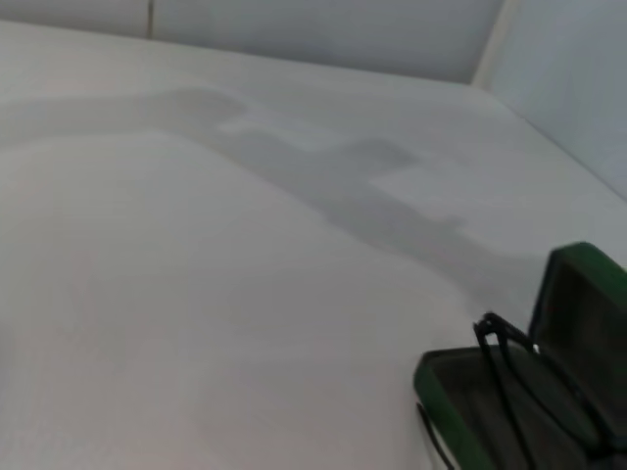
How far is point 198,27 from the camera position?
56.9cm

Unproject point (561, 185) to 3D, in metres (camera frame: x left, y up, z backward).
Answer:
(-0.199, 0.042, -0.492)

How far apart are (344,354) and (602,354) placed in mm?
106

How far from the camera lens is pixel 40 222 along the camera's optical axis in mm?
292

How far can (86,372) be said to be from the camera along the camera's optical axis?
8.91 inches

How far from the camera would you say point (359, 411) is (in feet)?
0.801

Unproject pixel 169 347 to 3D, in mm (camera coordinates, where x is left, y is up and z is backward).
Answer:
(62, -46, -247)

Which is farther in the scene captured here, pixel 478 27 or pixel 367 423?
pixel 478 27

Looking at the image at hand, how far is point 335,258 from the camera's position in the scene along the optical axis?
0.329 meters

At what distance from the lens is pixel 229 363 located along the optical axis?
248 mm

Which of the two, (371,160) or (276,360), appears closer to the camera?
(276,360)

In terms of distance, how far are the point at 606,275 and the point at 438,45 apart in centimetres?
45.8

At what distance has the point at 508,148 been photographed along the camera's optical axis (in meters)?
0.533

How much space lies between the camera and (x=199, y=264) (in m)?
0.295

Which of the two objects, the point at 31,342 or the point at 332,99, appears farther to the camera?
the point at 332,99

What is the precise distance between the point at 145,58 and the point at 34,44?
0.272 ft

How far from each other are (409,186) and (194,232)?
6.82 inches
